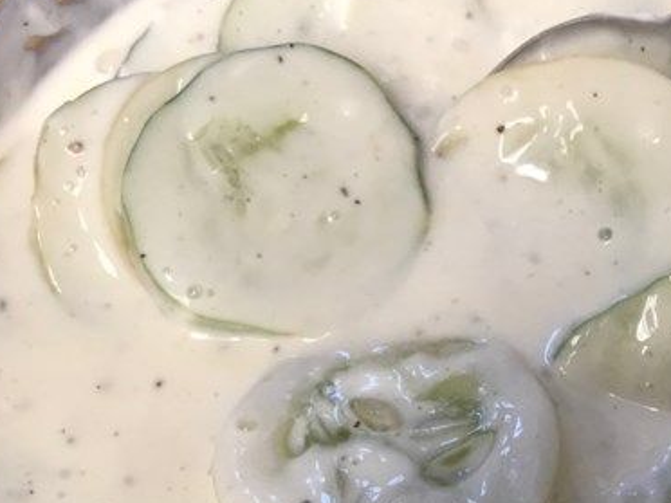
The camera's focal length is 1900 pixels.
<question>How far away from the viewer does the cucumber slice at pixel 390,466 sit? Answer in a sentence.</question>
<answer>I'd estimate 24.9 cm.</answer>
